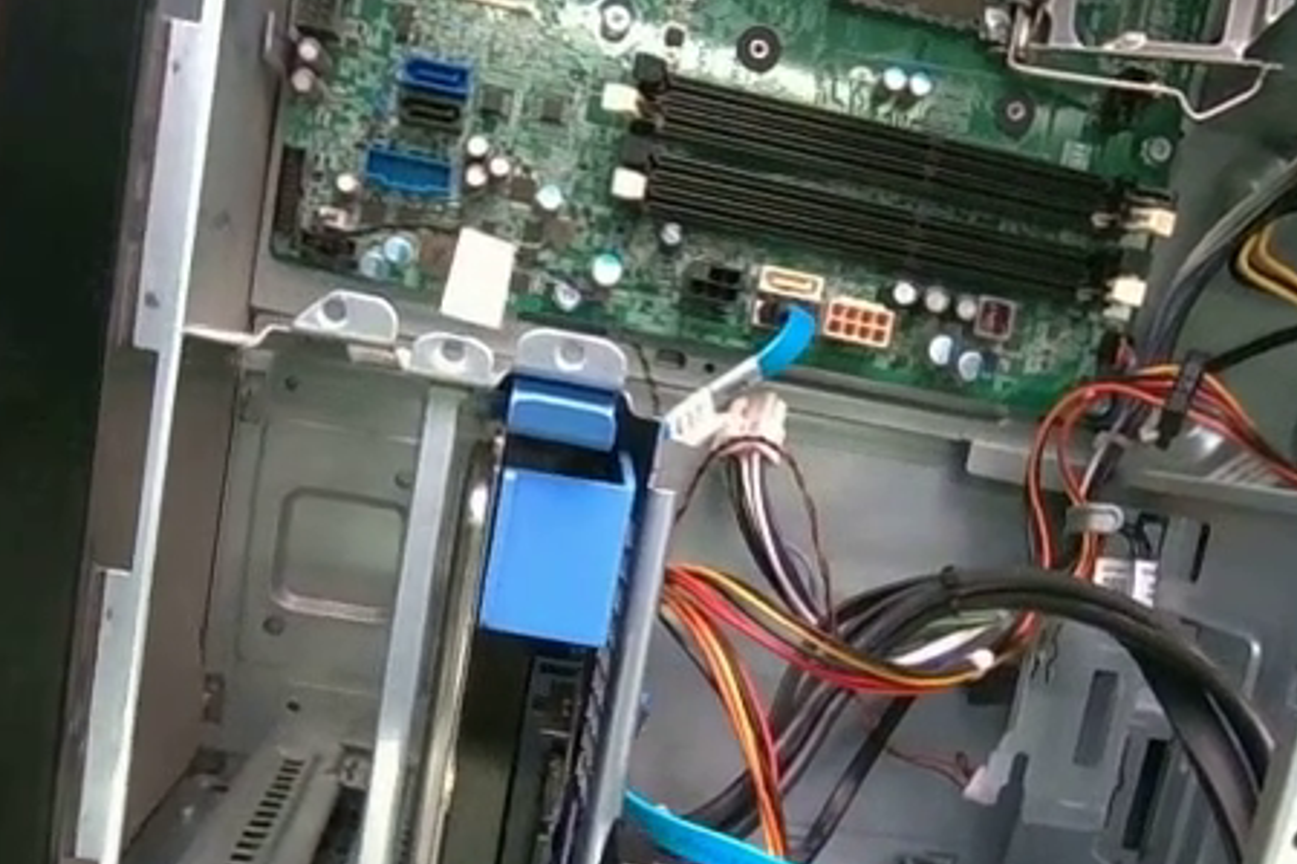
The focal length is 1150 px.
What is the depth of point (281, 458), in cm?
33.6
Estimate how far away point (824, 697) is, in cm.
30.4
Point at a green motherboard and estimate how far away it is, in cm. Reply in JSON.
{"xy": [709, 91], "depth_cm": 31.4}
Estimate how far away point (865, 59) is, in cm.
32.4
